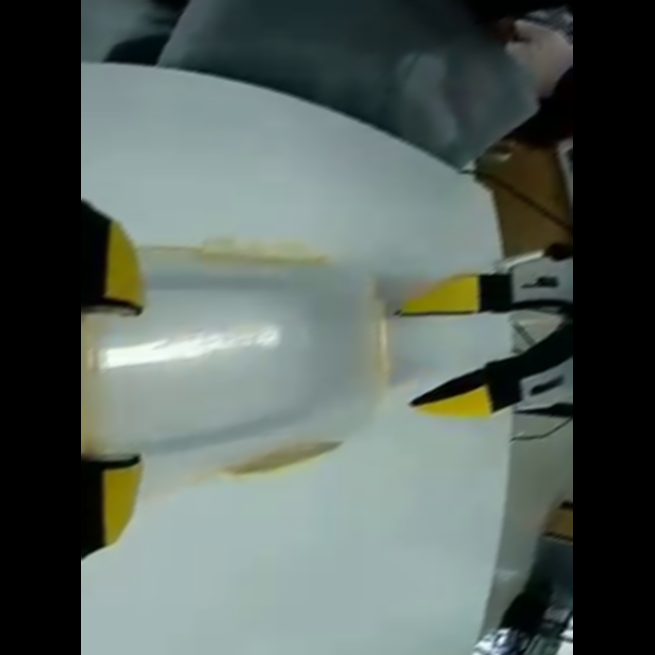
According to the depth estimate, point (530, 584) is 3263 millimetres from the camera.
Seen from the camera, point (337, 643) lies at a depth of 291 millimetres.
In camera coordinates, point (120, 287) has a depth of 93 millimetres.
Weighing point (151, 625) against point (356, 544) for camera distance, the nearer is point (151, 625).
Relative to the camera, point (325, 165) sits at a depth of 308 millimetres.
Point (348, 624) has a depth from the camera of 303 millimetres.
